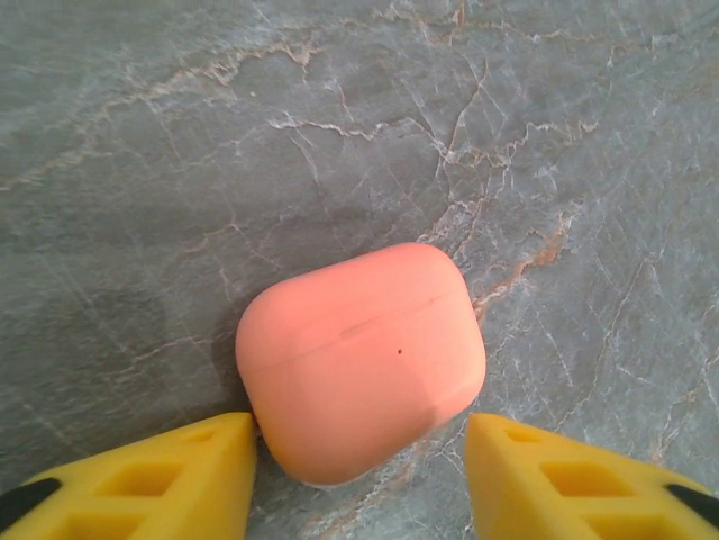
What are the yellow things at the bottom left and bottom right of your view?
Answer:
They are the fingers of your gripper.
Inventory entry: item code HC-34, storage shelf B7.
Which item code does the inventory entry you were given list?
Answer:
HC-34
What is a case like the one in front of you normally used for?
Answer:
Storing and charging wireless earbuds.
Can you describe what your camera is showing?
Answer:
A rounded salmon-pink case rests on a grey, veined stone surface between two yellow gripper fingers.
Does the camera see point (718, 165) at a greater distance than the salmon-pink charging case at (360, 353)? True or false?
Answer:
True
